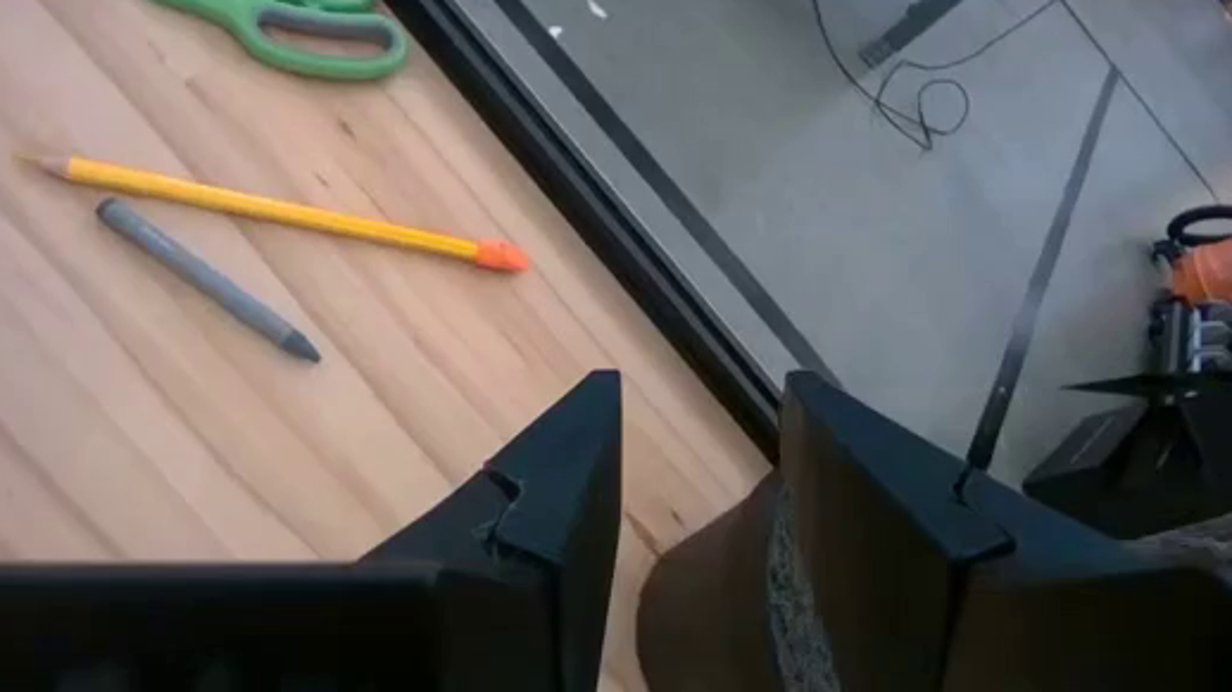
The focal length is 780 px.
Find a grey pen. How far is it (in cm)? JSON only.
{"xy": [115, 215], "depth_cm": 26.1}
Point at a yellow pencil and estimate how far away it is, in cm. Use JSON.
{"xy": [491, 253], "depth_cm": 33.9}
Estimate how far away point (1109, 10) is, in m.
3.972
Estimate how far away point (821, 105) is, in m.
2.265
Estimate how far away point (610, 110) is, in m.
1.729
